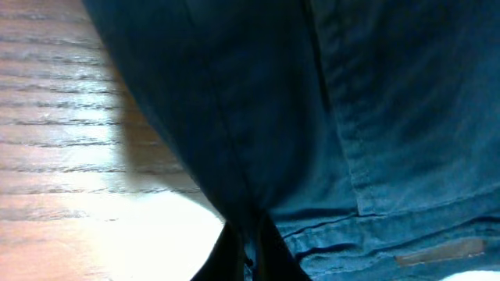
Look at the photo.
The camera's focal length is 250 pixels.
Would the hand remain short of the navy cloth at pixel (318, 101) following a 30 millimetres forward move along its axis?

no

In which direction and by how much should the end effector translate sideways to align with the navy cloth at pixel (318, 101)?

right: 2.5 centimetres

